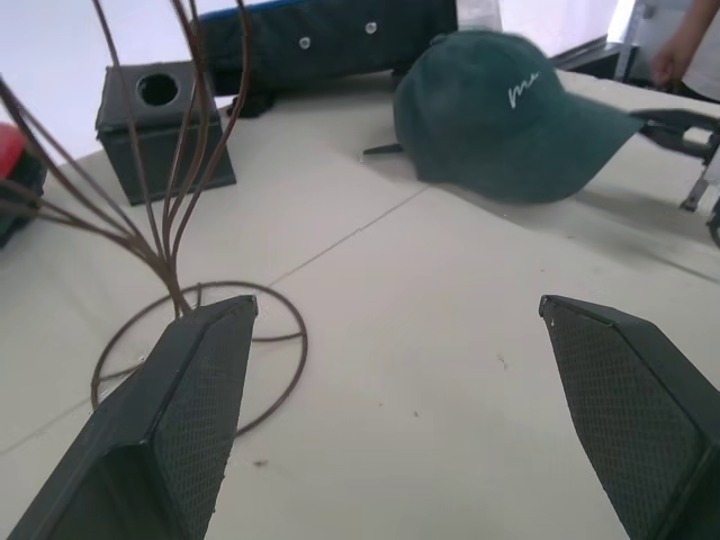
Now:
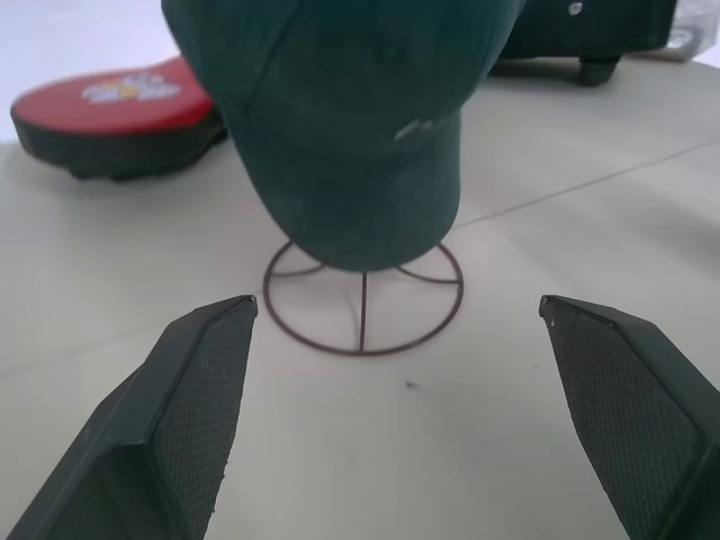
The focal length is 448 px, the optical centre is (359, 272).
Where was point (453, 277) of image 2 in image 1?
[296, 329]
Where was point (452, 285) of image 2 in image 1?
[296, 338]
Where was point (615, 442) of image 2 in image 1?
on the gripper
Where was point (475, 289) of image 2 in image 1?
[316, 337]
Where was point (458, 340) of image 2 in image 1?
[304, 399]
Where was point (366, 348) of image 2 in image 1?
hidden
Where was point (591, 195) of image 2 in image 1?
[415, 208]
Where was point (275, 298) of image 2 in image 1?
hidden
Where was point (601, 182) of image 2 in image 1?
[423, 193]
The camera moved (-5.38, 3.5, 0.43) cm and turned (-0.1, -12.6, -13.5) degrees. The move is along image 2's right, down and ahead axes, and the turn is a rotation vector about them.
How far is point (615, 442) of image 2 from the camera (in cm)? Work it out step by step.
Same point in image 1: it moves with the camera, so can't triangulate
Depth by eye ≈ 7.4 cm
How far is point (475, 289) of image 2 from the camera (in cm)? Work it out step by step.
Same point in image 1: (316, 337)
Lens distortion: small
Corrected for the turn = (316, 337) rotated by (0.1, 12.6, 13.5) degrees = (400, 336)
Disparity in x = 400 - 475 = -75 px
Pixels from centre = 400 - 359 = 41 px
Depth = (focal length · move right - pixels from centre · move ahead) / disparity = (448 · (-5.38) - 41 · 0.43) / (-75) = (-2410.24 - 17.63) / (-75) = -2427.87 / (-75) = 32.4 cm
